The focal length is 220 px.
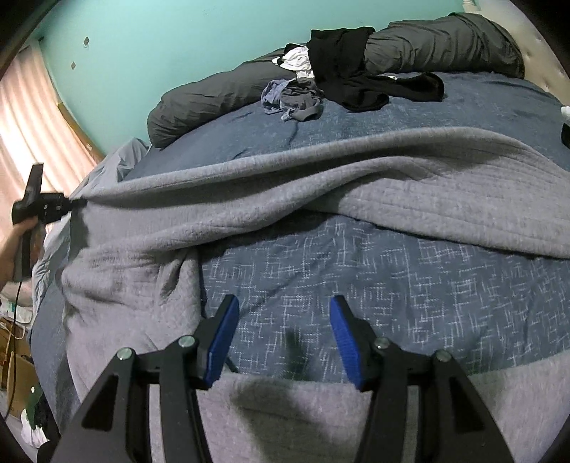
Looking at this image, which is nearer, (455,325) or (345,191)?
(455,325)

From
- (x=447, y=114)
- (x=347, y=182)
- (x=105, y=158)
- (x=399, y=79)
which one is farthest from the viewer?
(x=105, y=158)

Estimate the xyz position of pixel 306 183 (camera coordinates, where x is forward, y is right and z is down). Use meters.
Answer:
(0.189, 0.020, -0.053)

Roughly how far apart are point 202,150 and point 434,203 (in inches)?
22.74

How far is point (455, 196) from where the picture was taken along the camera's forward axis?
5.98 inches

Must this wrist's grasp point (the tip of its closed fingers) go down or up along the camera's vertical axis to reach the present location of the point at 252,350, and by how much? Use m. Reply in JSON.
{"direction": "down", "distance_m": 0.047}

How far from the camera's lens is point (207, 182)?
20.2cm

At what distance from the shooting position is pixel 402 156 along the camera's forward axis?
17.5 cm

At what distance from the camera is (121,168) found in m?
0.909

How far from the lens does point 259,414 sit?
0.319ft

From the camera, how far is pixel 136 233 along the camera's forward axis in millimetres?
226

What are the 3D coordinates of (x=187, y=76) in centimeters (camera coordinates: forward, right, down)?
(85.1, -52.9, -91.5)

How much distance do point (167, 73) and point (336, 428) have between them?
147.3 centimetres

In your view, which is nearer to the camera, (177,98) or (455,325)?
(455,325)

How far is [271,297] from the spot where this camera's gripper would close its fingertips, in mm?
52

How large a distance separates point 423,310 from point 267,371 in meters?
0.120

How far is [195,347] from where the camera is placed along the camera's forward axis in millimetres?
73

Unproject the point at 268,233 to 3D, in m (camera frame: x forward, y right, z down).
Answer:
(0.220, -0.016, -0.010)

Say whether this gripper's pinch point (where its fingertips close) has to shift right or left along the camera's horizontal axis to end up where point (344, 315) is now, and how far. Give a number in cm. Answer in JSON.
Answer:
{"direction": "right", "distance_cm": 2.7}

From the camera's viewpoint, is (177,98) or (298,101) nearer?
(298,101)

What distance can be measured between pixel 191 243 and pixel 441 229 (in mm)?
235

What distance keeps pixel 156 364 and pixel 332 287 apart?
13.1cm

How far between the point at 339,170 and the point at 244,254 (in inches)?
4.73

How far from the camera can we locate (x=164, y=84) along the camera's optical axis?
2.885 ft

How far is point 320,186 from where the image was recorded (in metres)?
0.186

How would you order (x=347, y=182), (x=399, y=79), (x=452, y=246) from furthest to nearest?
(x=399, y=79), (x=347, y=182), (x=452, y=246)

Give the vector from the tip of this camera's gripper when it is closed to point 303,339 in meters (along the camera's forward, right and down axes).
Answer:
(0.018, 0.013, 0.033)
